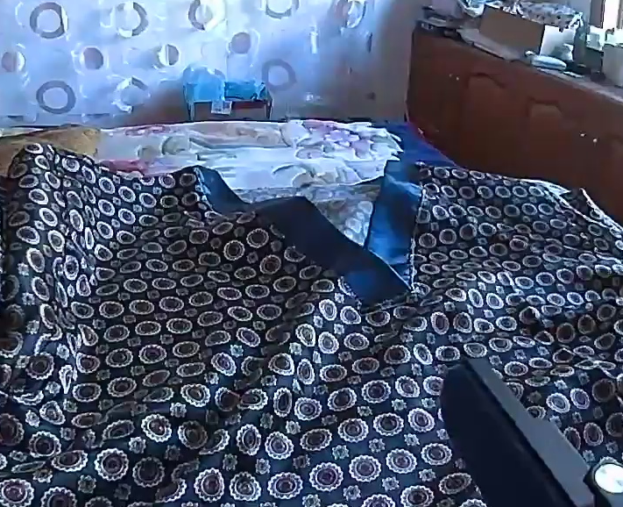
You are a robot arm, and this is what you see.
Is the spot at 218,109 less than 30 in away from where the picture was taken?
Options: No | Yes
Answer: No
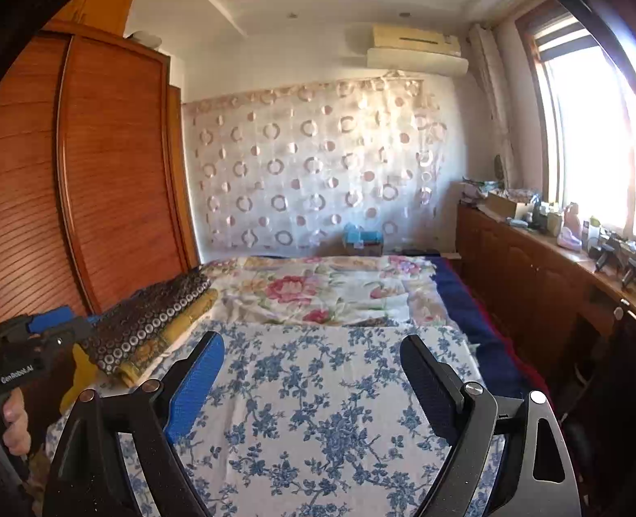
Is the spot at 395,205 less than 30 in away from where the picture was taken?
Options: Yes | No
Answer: No
